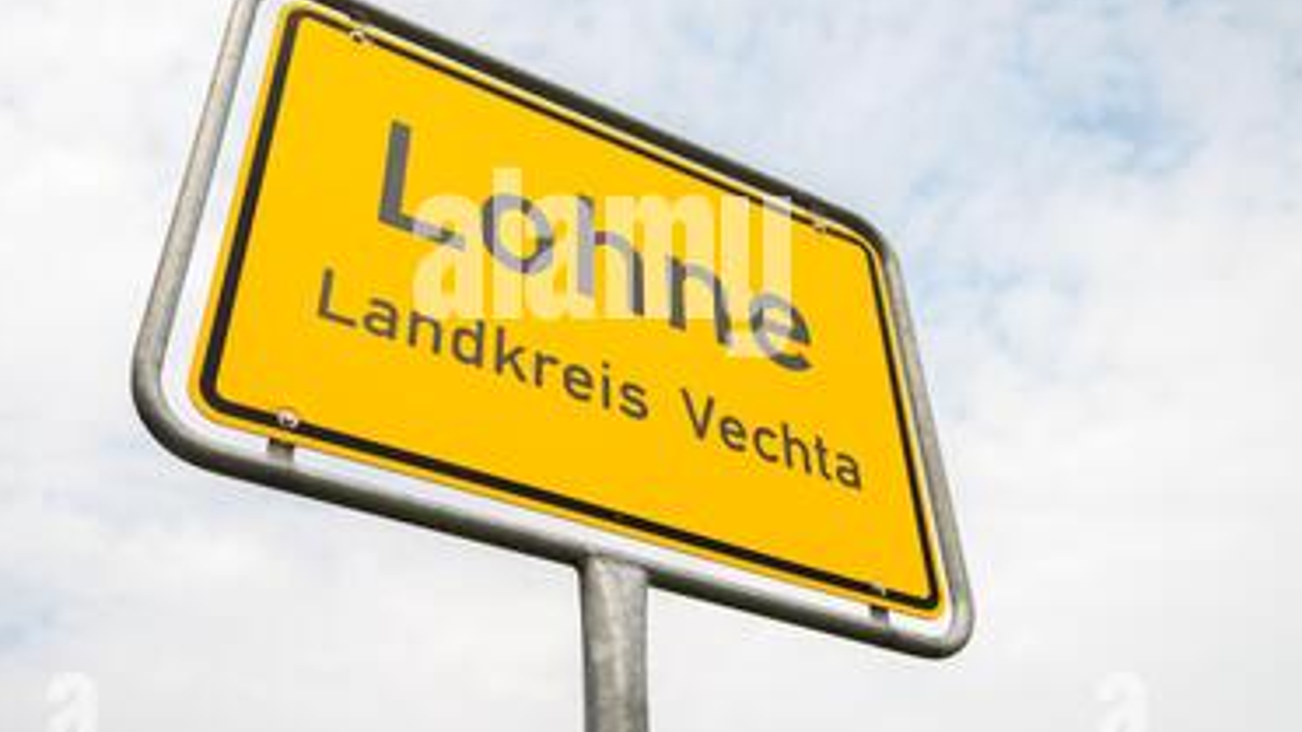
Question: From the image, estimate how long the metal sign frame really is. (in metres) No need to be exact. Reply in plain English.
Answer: About 1.1 m, I think.

